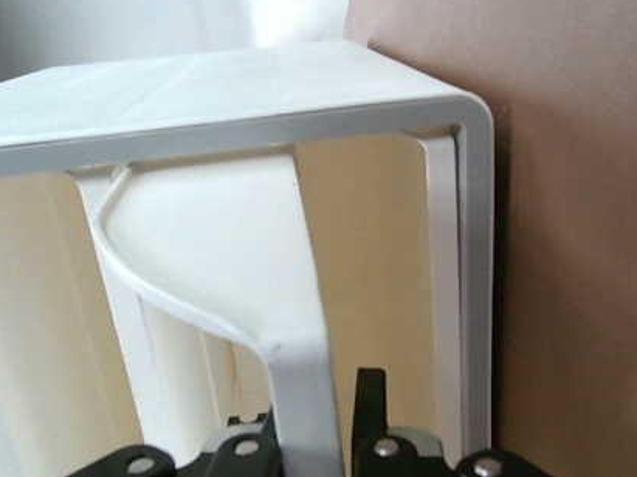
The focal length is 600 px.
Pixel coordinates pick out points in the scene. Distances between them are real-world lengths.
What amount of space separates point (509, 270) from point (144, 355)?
152mm

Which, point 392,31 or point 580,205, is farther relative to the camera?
point 392,31

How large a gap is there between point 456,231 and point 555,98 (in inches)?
3.00

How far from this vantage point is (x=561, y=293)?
20.0 centimetres

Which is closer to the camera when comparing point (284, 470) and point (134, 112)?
point (284, 470)

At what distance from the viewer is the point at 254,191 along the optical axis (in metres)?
0.204

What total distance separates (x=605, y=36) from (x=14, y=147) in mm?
196

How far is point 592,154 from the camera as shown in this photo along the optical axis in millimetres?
168

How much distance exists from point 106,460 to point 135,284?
0.051 meters

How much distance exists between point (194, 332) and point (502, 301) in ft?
0.435

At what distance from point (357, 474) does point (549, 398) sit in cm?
13.5

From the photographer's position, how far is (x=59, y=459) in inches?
11.79

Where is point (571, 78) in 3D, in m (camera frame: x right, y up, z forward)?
(0.077, 0.049, 0.175)

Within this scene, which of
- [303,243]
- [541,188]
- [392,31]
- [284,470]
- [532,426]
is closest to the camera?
[284,470]

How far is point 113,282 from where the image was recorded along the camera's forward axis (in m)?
0.234

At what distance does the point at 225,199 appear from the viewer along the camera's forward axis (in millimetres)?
199

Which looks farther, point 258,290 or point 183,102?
point 183,102

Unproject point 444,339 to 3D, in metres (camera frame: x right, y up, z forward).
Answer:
(0.056, -0.045, 0.267)

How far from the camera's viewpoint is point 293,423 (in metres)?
0.133

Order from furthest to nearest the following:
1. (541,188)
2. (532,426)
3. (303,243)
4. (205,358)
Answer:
(205,358) → (532,426) → (541,188) → (303,243)

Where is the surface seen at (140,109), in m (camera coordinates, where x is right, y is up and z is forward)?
(-0.075, 0.055, 0.259)

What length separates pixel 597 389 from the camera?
0.183 meters

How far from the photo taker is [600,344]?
0.580ft
